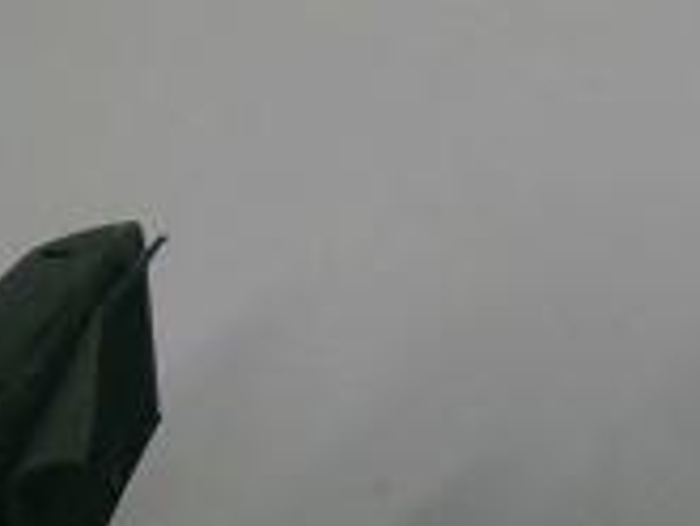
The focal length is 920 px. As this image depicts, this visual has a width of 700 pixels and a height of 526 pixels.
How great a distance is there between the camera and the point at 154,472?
0.464 feet

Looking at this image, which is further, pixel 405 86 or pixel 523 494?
pixel 405 86

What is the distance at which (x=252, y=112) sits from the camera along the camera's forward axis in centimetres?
18.5

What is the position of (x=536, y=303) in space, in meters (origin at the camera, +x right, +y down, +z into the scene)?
(0.031, 0.007, 0.150)

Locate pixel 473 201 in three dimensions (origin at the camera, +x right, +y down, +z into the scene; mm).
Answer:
(22, -11, 164)

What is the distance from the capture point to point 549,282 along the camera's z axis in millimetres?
152

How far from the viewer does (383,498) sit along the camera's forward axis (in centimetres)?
13.4

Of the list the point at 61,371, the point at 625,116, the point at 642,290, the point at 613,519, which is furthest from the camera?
the point at 625,116

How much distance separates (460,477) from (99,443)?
65 millimetres

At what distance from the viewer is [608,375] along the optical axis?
14.1 cm

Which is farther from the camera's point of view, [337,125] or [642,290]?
[337,125]

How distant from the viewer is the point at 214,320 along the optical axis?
15.6 centimetres

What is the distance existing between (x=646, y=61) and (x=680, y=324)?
6.1cm

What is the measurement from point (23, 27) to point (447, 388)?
132mm

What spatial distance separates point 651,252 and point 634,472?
40 millimetres

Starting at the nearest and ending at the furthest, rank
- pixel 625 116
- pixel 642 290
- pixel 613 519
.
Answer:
1. pixel 613 519
2. pixel 642 290
3. pixel 625 116

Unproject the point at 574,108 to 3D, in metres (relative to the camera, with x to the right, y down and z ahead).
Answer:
(0.043, -0.030, 0.175)

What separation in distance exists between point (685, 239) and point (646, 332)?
20mm

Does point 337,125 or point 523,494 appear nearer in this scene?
point 523,494

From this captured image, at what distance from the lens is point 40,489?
74 millimetres

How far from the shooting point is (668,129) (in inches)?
6.64

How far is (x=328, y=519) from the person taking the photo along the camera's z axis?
13.3 cm

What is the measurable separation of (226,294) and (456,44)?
73mm
